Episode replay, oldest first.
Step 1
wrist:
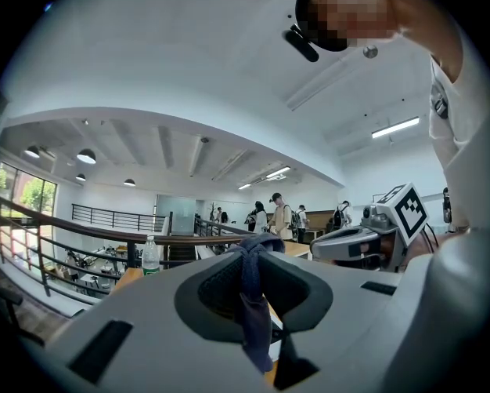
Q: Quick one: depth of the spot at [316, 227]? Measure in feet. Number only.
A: 13.1
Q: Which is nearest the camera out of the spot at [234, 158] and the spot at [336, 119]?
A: spot at [336, 119]
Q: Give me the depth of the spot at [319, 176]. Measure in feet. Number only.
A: 7.8
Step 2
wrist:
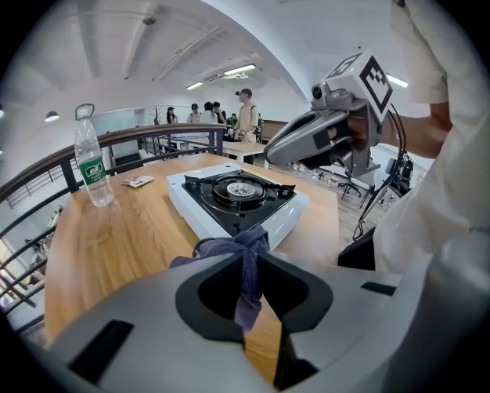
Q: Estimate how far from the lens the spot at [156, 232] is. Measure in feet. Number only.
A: 0.8
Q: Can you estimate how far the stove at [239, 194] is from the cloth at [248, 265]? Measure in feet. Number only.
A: 0.6
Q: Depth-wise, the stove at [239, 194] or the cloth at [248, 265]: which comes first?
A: cloth
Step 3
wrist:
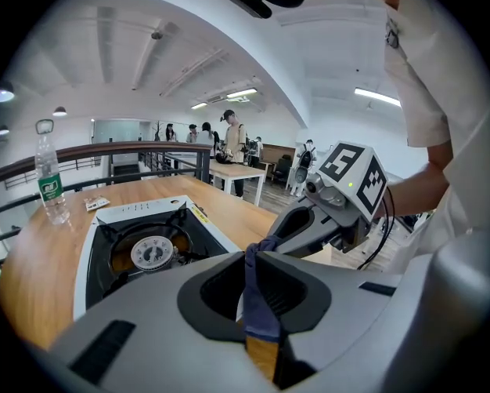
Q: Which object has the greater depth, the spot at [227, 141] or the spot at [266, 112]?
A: spot at [266, 112]
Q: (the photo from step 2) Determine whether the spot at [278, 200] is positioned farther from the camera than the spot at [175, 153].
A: no
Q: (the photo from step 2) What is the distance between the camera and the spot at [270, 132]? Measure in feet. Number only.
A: 13.6
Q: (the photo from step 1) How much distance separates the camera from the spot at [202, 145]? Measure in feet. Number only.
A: 12.3
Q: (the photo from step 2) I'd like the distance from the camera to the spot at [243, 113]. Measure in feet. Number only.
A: 5.5
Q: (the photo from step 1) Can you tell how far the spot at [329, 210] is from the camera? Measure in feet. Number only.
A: 11.9
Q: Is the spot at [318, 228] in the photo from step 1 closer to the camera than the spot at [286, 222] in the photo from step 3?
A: no
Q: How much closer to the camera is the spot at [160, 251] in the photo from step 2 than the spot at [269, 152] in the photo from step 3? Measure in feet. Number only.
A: 13.6
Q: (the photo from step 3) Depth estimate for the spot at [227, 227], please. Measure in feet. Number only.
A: 1.2
